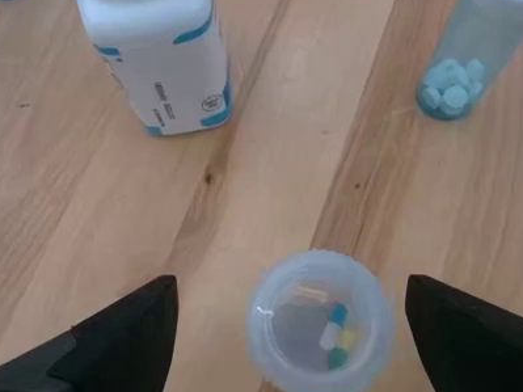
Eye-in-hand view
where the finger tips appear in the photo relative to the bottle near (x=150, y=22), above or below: below
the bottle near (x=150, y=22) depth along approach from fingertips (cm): 2.4
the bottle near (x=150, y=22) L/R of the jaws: left
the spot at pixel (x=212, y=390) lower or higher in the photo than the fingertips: lower
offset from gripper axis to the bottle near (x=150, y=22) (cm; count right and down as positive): (-3.6, -6.7)
